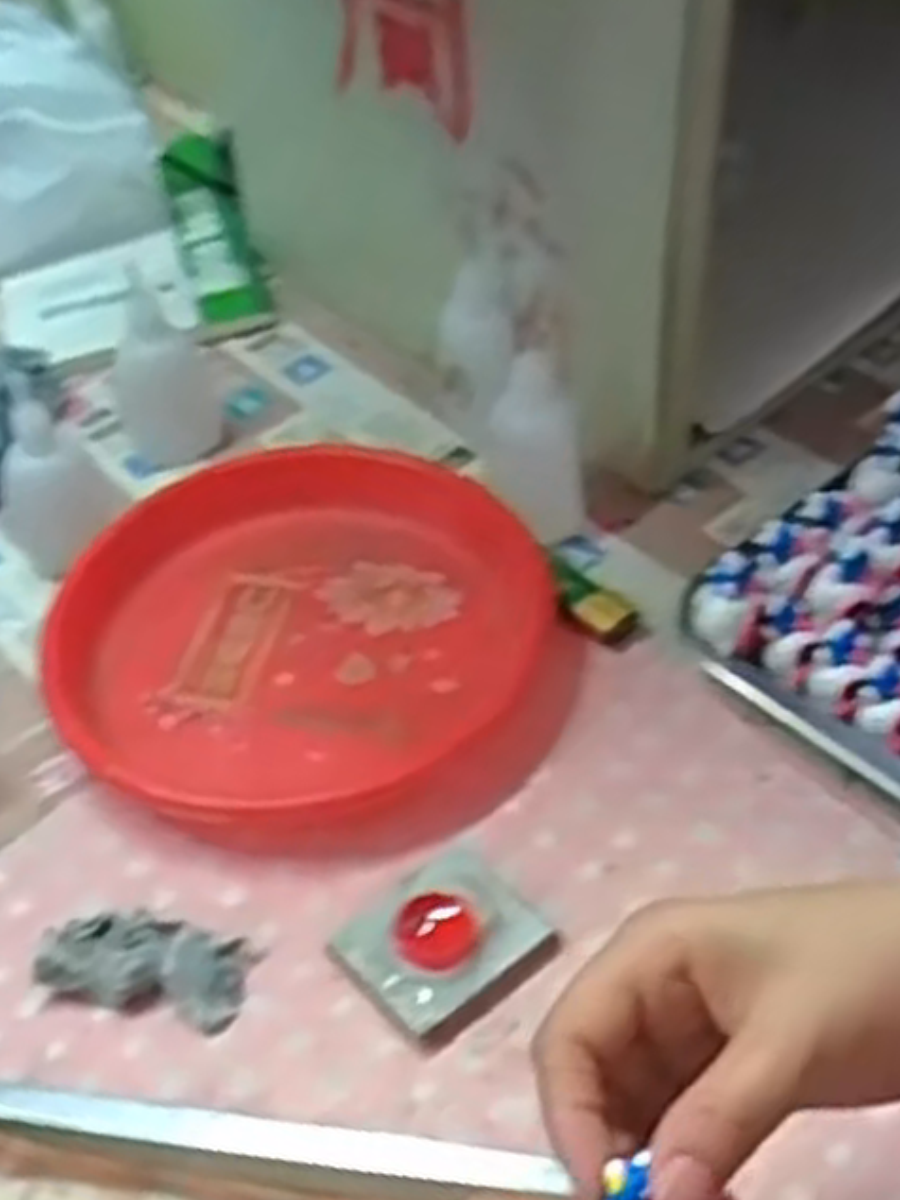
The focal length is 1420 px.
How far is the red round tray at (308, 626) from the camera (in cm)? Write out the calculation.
Edge pixels: (37, 666), (578, 666)
True span ≈ 21.8 cm
Span in the image = 578 - 37 = 541 px
Depth = focal length * true span / span in the image = 1420 * 21.8 / 541 = 57.2 cm
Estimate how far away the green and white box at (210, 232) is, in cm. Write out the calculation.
Edge pixels: (186, 126), (243, 334)
True span ≈ 11.8 cm
Span in the image = sqrt((243 - 186)^2 + (334 - 126)^2) = 216 px
Depth = focal length * true span / span in the image = 1420 * 11.8 / 216 = 77.6 cm
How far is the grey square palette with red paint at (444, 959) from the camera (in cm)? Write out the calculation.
Edge pixels: (372, 1005), (512, 883)
True span ≈ 6.3 cm
Span in the image = sqrt((512 - 372)^2 + (1005 - 883)^2) = 186 px
Depth = focal length * true span / span in the image = 1420 * 6.3 / 186 = 48.1 cm
